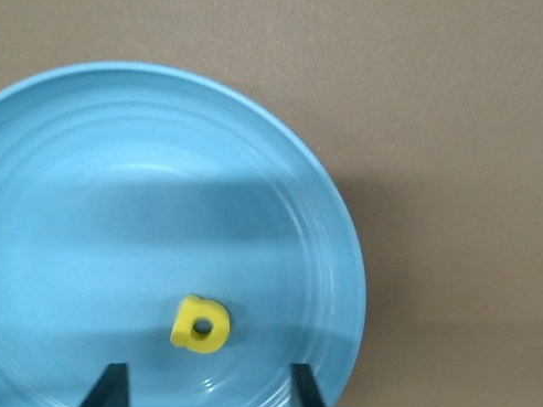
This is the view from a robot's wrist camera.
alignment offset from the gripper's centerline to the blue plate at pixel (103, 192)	left 5 cm, then up 7 cm
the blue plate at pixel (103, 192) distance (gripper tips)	9 cm
